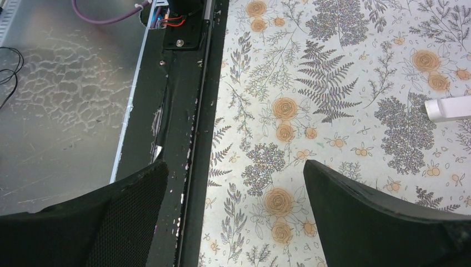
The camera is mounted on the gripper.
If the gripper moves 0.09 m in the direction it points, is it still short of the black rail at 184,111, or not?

Yes

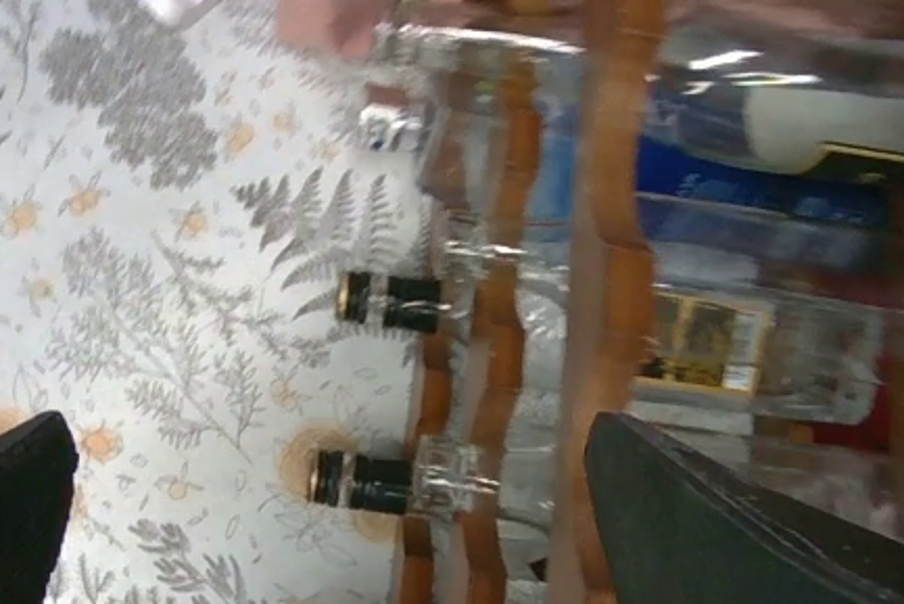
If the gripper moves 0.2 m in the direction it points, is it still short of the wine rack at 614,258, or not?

No

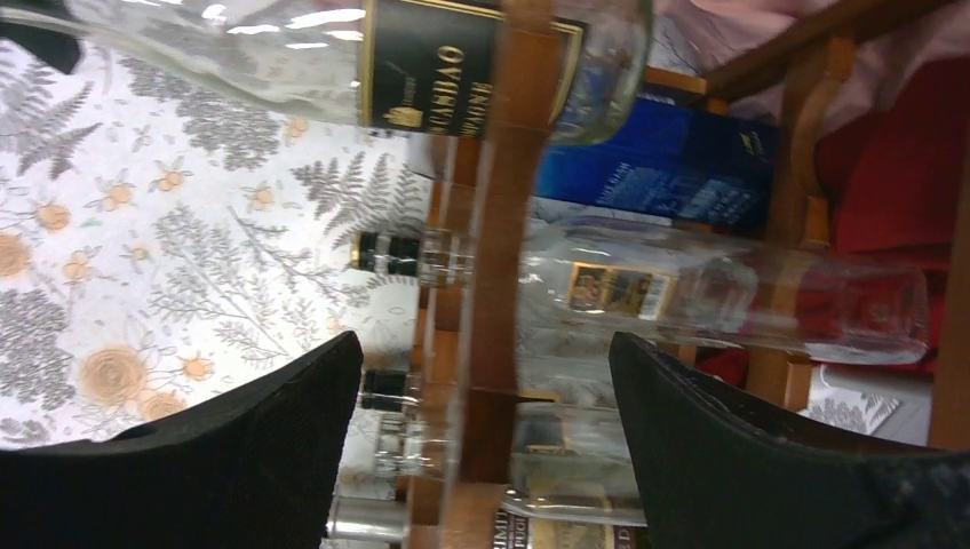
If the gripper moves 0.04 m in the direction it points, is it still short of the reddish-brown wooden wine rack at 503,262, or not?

No

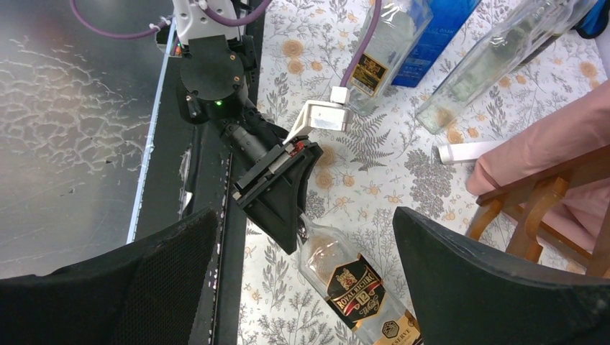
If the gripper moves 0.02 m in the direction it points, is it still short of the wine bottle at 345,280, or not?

Yes

